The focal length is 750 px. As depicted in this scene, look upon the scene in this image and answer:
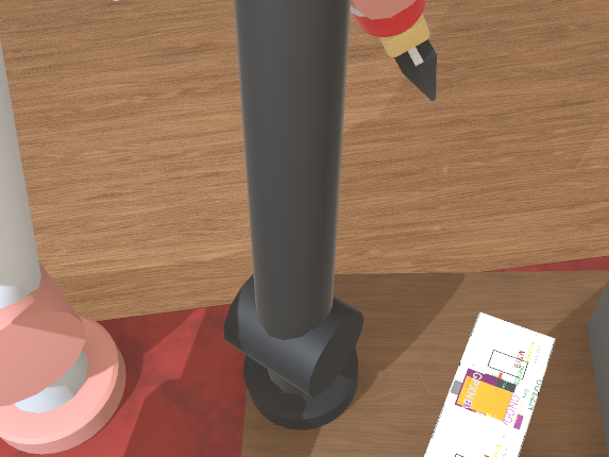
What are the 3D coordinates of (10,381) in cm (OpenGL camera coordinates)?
(-23.7, -12.3, -60.8)

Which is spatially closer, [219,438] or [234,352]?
[219,438]

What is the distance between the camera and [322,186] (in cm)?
49.0

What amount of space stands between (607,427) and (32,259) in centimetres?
52.0

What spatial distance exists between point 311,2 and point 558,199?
1385 mm

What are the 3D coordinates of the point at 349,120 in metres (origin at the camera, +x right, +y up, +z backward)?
(0.109, 0.263, -1.833)

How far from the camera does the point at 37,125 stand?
1.898 m

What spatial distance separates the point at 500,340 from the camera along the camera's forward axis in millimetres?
537

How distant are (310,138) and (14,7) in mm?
2001

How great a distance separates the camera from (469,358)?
53.0 centimetres

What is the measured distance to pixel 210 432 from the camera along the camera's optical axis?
0.719 metres

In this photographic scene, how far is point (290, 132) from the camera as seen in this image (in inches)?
17.64

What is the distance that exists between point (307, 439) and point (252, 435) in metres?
0.053

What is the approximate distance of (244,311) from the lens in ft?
2.076

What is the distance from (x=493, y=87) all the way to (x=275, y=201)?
4.883ft

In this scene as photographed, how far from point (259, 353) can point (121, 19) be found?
5.574ft

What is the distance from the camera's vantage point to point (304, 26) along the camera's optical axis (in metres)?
0.394

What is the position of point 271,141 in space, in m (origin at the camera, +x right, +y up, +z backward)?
(-0.020, 0.053, -0.457)

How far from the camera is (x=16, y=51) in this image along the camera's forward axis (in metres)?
2.068
